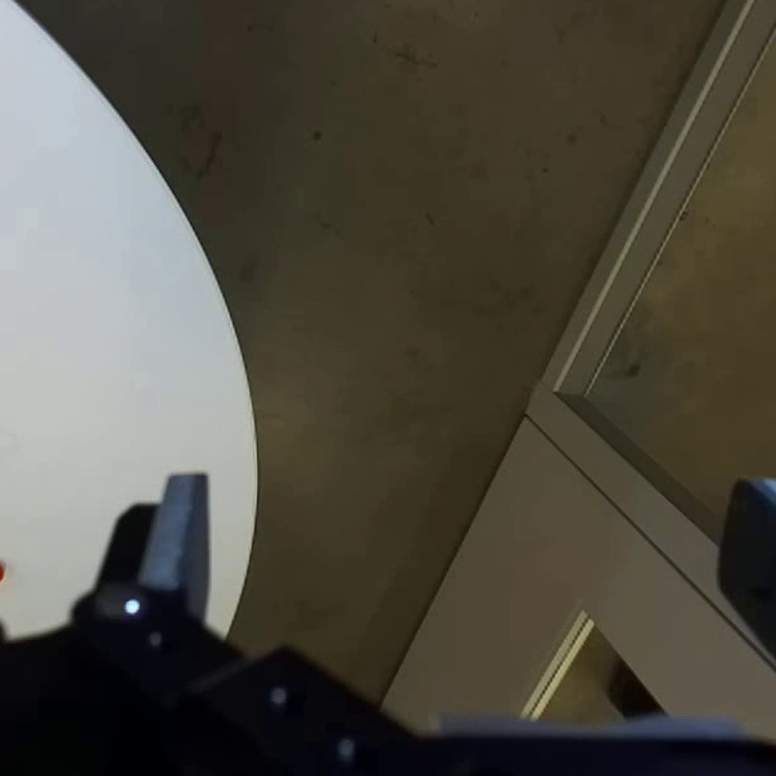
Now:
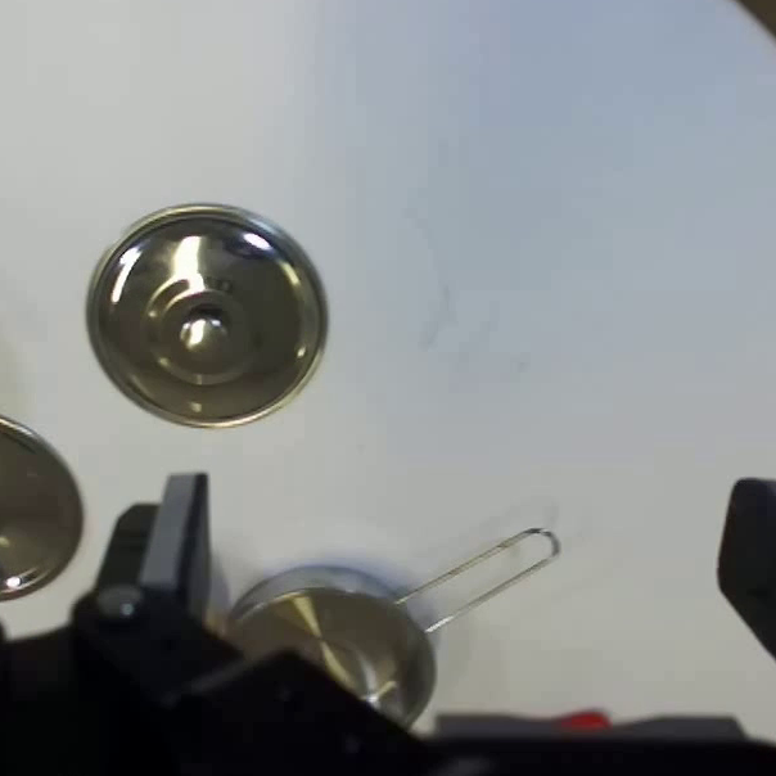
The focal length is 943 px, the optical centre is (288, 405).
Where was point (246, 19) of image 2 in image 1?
out of view
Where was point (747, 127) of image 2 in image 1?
[94, 166]
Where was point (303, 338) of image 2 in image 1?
out of view
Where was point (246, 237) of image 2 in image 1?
out of view
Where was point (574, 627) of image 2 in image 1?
out of view
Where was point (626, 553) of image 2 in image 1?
[15, 442]
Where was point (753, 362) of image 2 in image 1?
[100, 319]
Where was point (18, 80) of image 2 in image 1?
out of view
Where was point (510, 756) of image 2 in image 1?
on the gripper
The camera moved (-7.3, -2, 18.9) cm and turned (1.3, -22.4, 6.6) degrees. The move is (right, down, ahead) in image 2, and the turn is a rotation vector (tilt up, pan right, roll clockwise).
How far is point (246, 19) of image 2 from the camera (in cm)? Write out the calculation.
In image 1: out of view, so can't triangulate
Estimated depth ≈ 31.5 cm
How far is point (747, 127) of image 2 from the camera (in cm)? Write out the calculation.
In image 1: (94, 166)
Lens distortion: small
Without the rotation = (94, 166) rotated by (-1.3, 22.4, -6.6) degrees = (442, 193)
Disparity in x = 442 − 747 = -305 px
Pixels from centre = 442 − 288 = 154 px
Depth = (focal length × move right − pixels from centre × move ahead) ÷ disparity = (943 × (-7.3) − 154 × 18.9) ÷ (-305) = (-6883.9 − 2910.6) ÷ (-305) = -9794.5 ÷ (-305) = 32.1 cm
